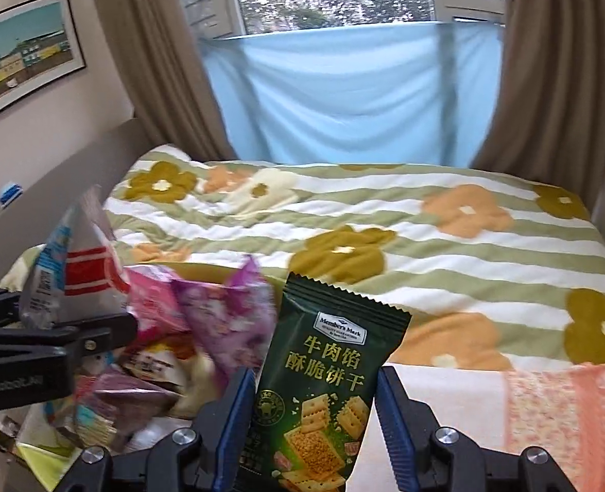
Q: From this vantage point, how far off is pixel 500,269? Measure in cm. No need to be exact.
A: 67 centimeters
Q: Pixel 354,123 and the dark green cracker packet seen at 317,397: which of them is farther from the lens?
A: pixel 354,123
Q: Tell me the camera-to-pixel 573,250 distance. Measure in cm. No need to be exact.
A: 65 centimeters
